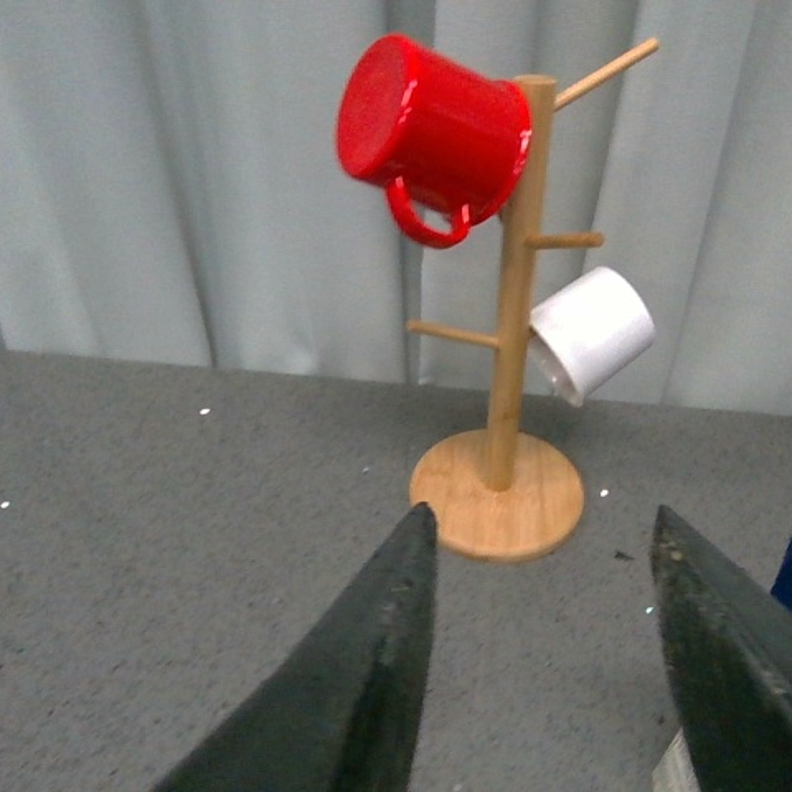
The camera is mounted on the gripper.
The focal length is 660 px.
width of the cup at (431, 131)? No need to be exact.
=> 0.09 m
